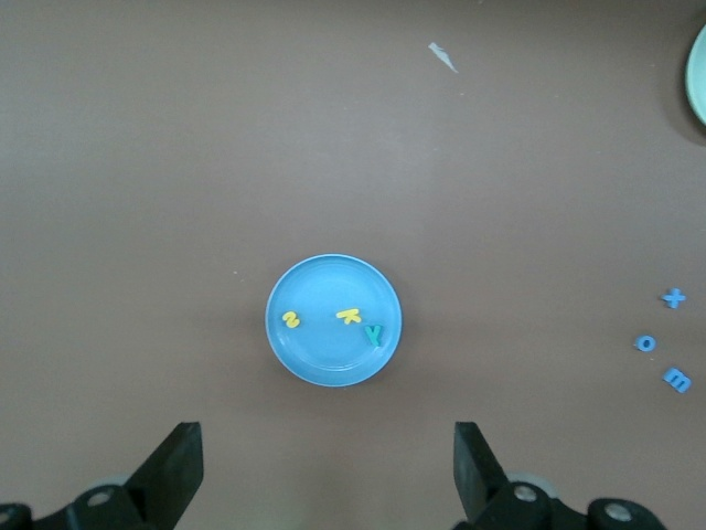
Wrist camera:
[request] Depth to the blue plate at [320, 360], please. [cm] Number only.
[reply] 65.3
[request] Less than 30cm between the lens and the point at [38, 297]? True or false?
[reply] False.
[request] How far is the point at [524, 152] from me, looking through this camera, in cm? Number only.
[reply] 61.6
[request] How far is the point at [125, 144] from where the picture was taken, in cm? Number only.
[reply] 62.4
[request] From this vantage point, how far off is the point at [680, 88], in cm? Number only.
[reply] 60.2
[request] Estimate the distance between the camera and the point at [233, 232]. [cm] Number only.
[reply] 63.7
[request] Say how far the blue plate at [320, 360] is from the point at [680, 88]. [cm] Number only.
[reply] 65.0
